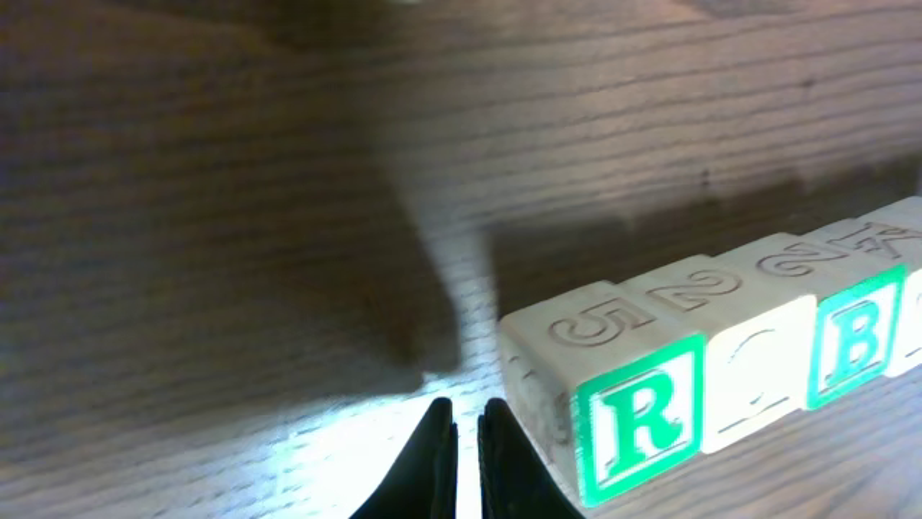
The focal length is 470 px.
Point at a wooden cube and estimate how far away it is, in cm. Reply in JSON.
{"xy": [602, 361], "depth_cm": 8.4}
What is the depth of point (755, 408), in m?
0.10
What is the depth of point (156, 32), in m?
0.07
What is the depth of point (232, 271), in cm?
8.2
